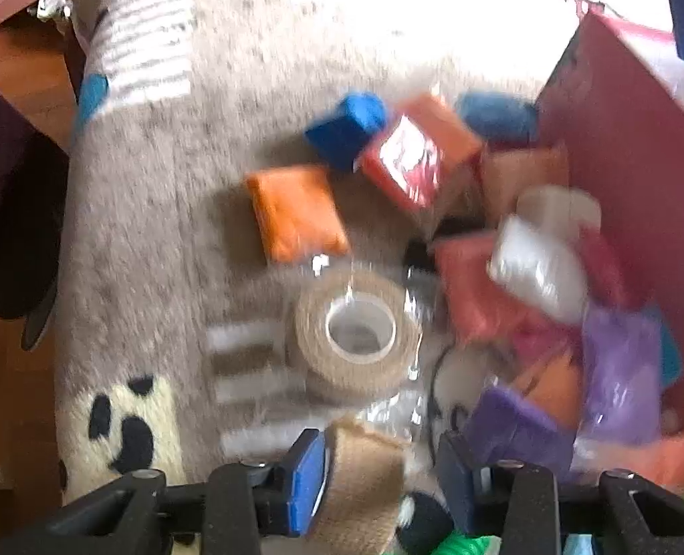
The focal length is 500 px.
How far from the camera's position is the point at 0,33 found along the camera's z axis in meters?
1.09

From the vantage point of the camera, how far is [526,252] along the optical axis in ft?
0.67

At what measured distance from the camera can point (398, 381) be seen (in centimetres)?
19.0

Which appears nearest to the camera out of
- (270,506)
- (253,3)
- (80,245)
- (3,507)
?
(270,506)

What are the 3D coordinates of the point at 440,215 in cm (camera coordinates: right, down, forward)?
(5.0, -3.2, 24.8)

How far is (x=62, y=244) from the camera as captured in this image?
0.779ft

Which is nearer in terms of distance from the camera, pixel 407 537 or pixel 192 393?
pixel 407 537

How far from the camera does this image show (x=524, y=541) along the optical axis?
62 millimetres

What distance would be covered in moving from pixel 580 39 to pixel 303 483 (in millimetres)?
269

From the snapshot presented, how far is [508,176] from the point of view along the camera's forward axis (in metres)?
0.25

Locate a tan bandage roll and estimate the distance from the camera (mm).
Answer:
(354, 334), 196 mm

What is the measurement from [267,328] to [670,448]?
196 mm

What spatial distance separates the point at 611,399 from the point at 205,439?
0.17m

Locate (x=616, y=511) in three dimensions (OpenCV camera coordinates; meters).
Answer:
(0.046, 0.039, 0.068)

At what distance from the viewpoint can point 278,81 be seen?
0.976ft

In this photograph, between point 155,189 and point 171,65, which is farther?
point 171,65

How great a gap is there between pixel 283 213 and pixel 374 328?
72 millimetres

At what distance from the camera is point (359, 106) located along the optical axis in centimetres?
24.6
